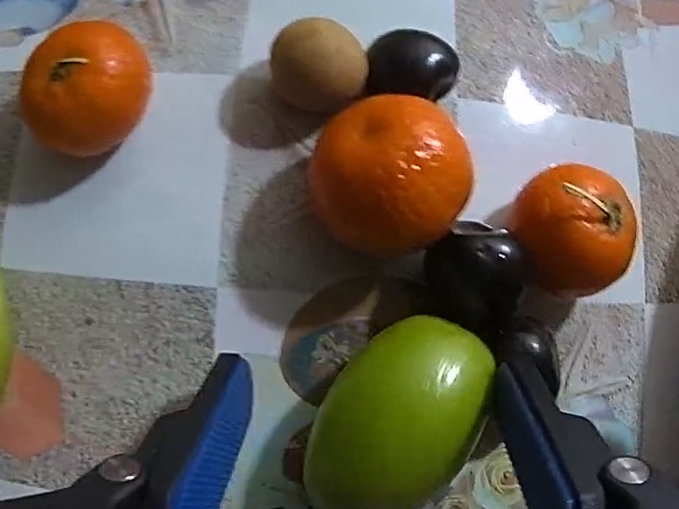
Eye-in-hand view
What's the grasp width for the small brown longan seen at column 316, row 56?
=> 1.0 in
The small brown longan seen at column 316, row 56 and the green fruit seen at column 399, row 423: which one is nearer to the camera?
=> the green fruit
